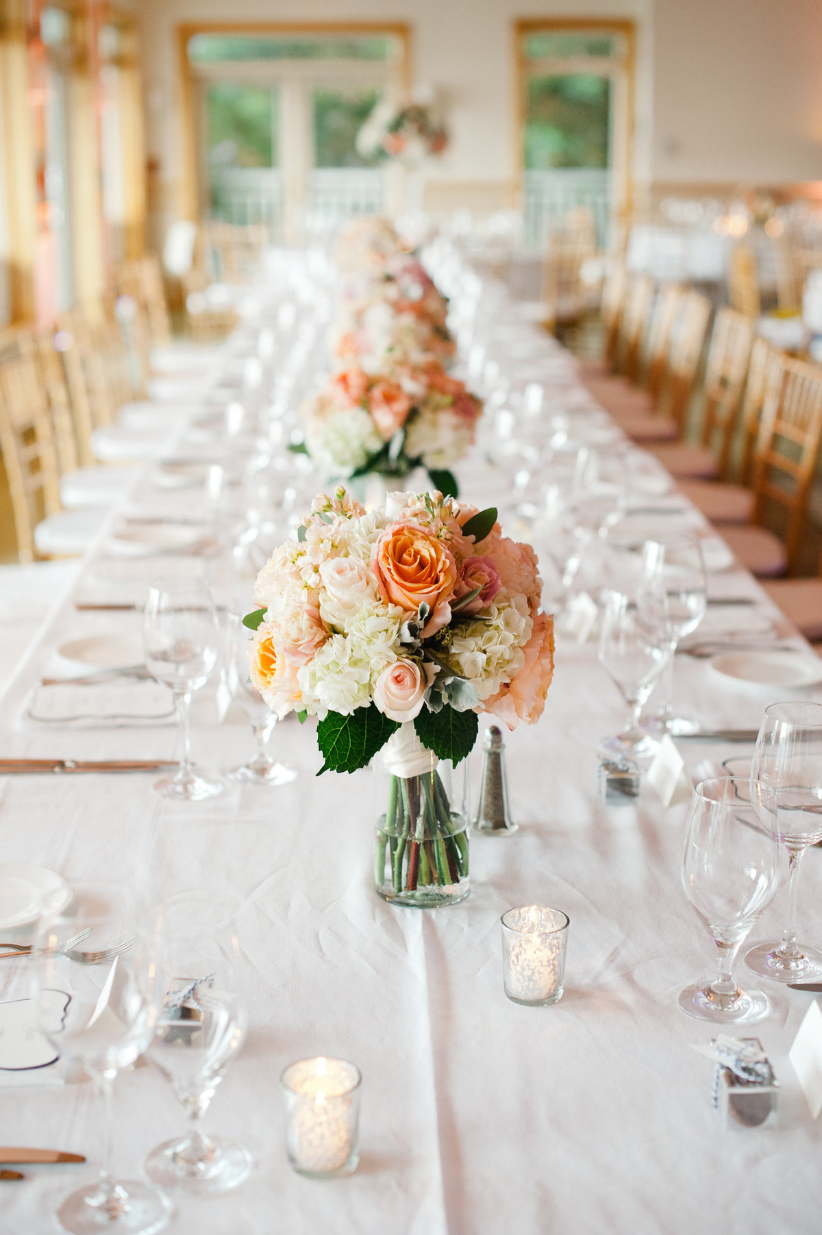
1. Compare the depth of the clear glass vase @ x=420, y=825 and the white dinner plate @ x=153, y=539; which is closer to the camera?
The clear glass vase.
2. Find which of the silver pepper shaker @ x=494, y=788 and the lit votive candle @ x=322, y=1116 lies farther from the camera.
The silver pepper shaker.
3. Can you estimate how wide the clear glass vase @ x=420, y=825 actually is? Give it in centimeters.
7 cm.
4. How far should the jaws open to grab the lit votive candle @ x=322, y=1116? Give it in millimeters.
46 mm.
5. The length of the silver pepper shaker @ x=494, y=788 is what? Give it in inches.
4 in.
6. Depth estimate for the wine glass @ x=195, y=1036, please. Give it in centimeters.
126 cm.
